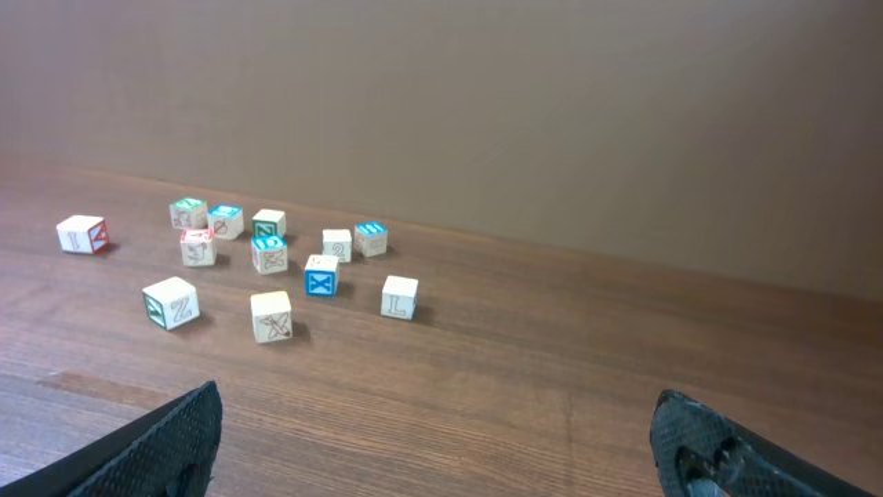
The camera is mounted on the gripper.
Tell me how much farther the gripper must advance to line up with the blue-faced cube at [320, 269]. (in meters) 0.319 meters
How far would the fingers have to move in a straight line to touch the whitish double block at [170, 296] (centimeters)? 35.5 centimeters
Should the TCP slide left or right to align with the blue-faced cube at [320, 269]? Left
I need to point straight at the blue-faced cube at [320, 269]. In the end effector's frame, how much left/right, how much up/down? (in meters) Left 0.117 meters, down 0.133 meters
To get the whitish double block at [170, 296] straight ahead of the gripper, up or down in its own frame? Down
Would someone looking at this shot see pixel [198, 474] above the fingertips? No
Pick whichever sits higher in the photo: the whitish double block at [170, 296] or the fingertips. The whitish double block at [170, 296]
